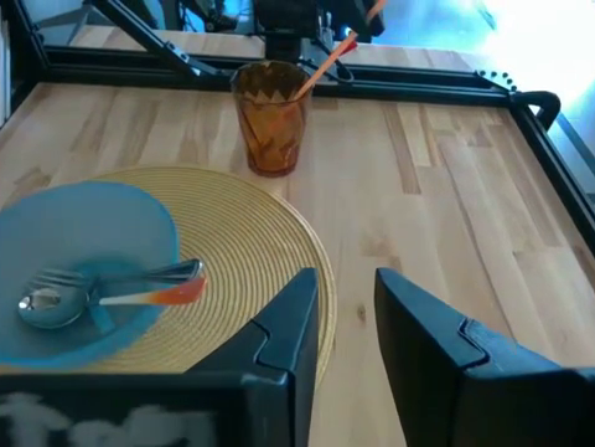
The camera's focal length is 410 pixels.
The side offset from the fingertips to the pale blue bowl @ (71,224) works out to 23.8 cm to the left.
Straight-line range from the fingertips to the silver spoon @ (51,307): 33.5 cm.
Aiming the tool tip at the amber cup @ (270,114) without moving forward requires 5.9 cm to the left and 1.1 cm up.
The remaining forward travel before the fingers are even with the amber cup @ (270,114) is 33.4 cm.
